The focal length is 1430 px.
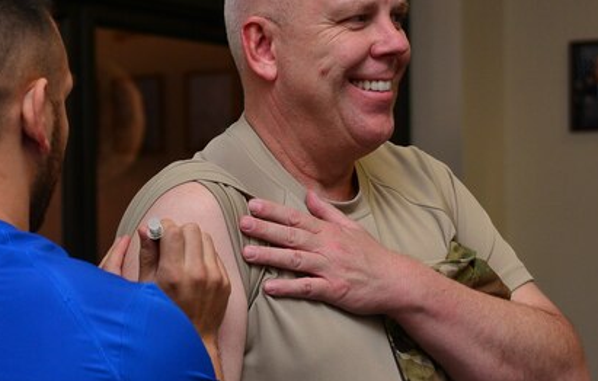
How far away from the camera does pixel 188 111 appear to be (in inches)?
165

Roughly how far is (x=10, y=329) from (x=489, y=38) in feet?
14.0

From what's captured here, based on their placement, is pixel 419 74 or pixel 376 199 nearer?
pixel 376 199

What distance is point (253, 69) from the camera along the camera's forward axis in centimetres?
161

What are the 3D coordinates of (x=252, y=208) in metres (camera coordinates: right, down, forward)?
(-0.05, 0.02, 1.50)

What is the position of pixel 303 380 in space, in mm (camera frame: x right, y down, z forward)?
(4, 195, 1486)

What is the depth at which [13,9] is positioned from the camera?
121cm

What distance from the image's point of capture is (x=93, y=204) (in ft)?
12.6

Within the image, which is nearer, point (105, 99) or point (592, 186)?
point (105, 99)

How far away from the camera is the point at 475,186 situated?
514 centimetres

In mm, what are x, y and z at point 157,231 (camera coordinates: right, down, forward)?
(-132, 39, 1339)

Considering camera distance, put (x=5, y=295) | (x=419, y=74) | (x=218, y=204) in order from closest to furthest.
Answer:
1. (x=5, y=295)
2. (x=218, y=204)
3. (x=419, y=74)

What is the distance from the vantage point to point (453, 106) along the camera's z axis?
502 centimetres

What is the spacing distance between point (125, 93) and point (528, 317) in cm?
251

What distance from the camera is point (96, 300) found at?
1116 millimetres

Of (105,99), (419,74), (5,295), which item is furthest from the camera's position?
(419,74)

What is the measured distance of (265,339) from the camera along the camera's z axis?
4.84 feet

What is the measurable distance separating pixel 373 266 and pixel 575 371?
316 millimetres

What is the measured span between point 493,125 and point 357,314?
3.79 m

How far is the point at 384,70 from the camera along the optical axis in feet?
5.27

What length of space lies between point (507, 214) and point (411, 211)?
3.63 meters

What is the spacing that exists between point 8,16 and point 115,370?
1.05ft

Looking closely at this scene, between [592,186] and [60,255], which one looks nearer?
[60,255]
